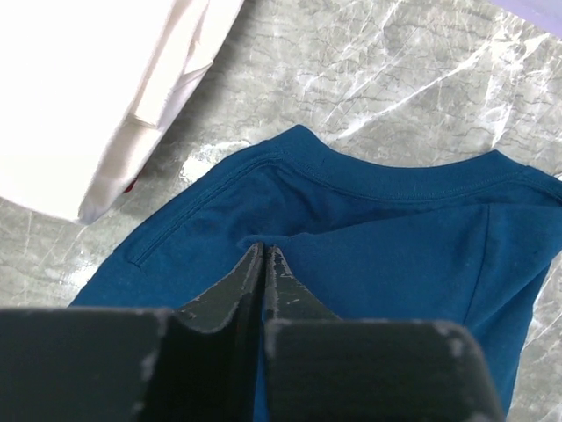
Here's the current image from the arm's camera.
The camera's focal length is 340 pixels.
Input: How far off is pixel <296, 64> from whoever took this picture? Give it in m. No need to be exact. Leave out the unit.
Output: 0.23
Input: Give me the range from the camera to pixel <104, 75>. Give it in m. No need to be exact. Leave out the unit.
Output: 0.15
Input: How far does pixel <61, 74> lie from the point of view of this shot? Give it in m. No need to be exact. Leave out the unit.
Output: 0.15
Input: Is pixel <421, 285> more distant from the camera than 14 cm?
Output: yes
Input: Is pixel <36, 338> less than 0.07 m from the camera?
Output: yes
